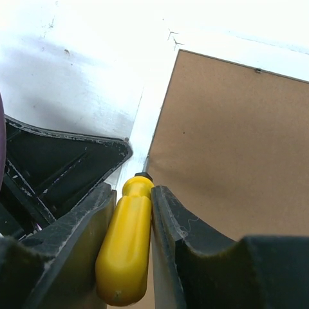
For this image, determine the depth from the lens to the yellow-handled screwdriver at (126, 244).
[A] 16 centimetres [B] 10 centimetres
[B]
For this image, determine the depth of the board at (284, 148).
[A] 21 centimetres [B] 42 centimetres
[A]
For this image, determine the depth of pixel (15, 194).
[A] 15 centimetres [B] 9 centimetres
[A]
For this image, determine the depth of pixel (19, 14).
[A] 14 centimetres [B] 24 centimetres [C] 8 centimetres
[B]
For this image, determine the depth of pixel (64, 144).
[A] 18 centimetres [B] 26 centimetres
[A]
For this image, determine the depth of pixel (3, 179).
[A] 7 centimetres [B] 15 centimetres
[B]
